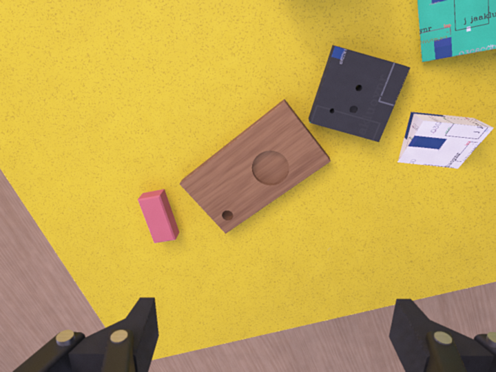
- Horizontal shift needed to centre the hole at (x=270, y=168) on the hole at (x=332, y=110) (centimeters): 7.3 cm
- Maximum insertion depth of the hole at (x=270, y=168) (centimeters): 0.5 cm
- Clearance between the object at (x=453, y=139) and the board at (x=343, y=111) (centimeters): 2.1 cm
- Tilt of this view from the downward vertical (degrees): 24°
